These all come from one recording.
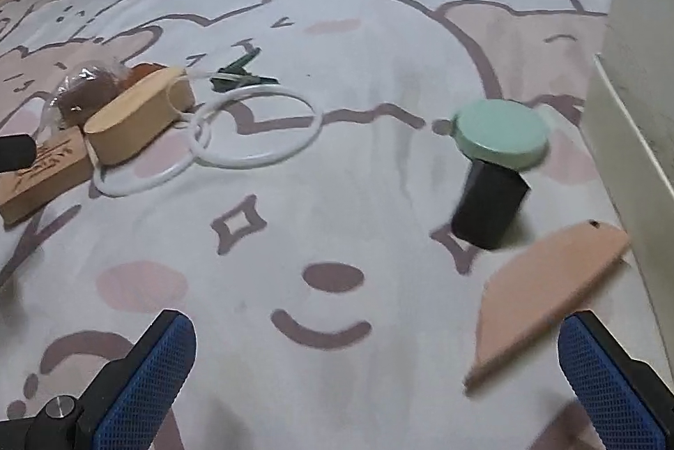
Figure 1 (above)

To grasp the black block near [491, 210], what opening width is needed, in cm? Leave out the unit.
2.4
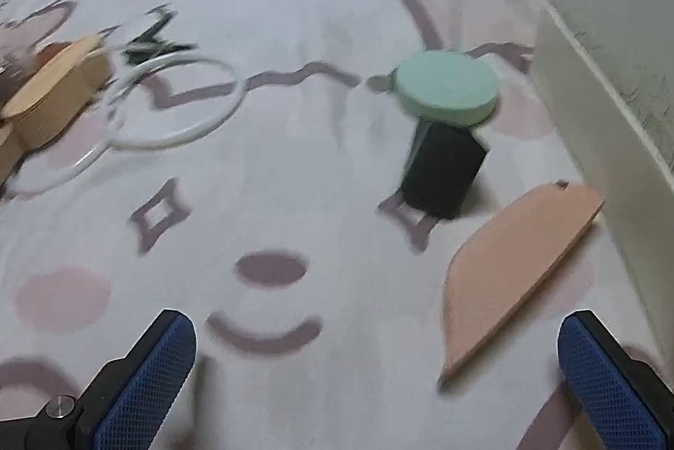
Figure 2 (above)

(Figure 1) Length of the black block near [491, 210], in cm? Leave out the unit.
3.5
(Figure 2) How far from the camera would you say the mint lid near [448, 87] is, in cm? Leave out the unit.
19.3
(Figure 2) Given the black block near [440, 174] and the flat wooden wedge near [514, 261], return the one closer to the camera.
flat wooden wedge
